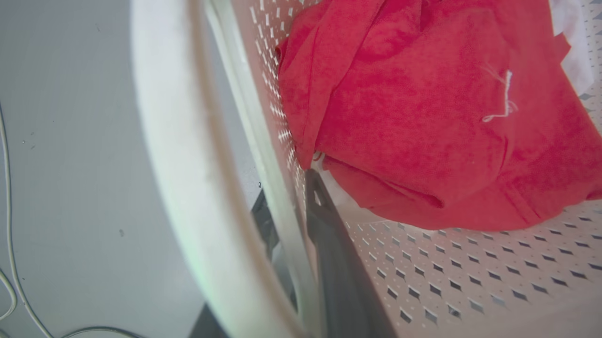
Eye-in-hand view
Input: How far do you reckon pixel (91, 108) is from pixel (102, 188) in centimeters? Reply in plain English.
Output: About 8.4cm, straight-line.
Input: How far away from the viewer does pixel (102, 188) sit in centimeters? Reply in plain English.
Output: It's roughly 23.6cm from the lens.
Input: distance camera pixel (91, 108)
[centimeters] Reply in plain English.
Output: Maybe 22.4cm.
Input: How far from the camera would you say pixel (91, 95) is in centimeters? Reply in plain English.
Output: It's about 22.2cm away.
